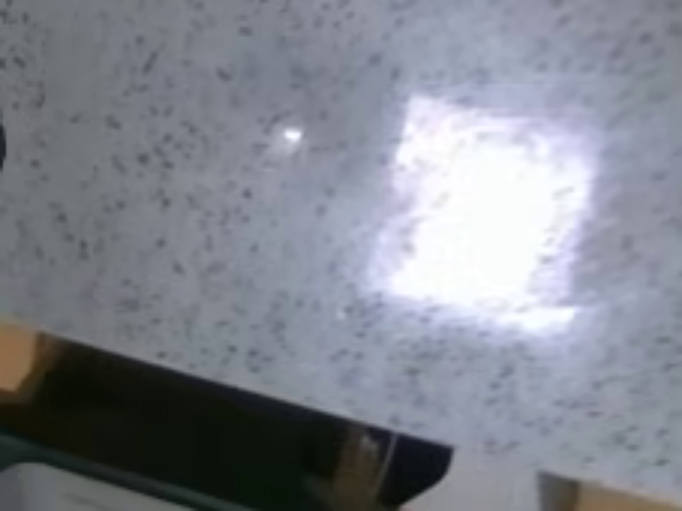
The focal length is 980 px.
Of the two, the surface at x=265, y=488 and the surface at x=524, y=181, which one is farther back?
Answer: The surface at x=265, y=488.
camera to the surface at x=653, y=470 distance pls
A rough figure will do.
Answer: About 304 mm.
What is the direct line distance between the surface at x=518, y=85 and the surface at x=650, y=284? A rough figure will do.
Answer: About 68 mm.
